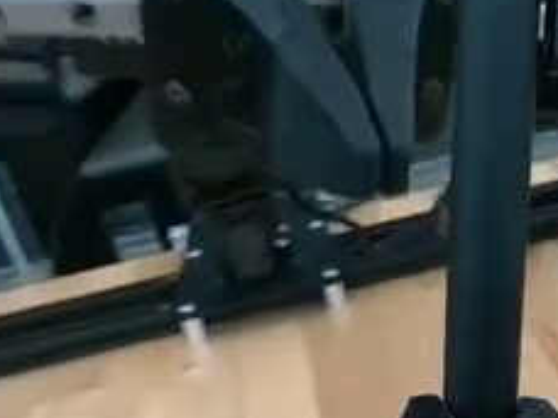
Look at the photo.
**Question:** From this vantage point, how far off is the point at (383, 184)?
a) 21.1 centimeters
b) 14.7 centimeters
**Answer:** b) 14.7 centimeters

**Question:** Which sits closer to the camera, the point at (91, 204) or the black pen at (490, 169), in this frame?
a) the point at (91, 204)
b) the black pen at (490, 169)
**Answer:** b) the black pen at (490, 169)

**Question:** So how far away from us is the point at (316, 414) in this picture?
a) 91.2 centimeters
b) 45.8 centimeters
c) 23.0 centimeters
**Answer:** b) 45.8 centimeters

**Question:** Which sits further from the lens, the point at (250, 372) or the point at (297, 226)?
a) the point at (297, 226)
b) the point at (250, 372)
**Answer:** a) the point at (297, 226)

